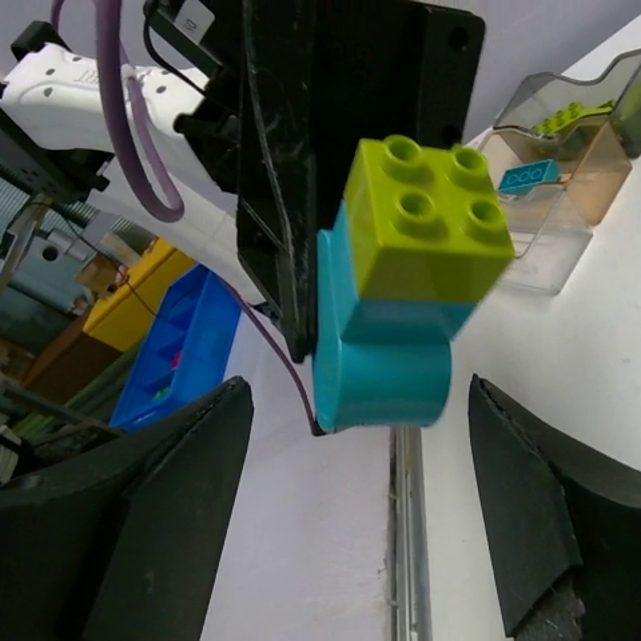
**If this image were split down the middle into two tiles, which tile would lack the lime green brick at pixel x=428, y=223, right or left?**
Left.

**If each half of the frame held a separate inventory, which half's inventory, right or left, would be missing the lime green brick at pixel x=428, y=223?**
Left.

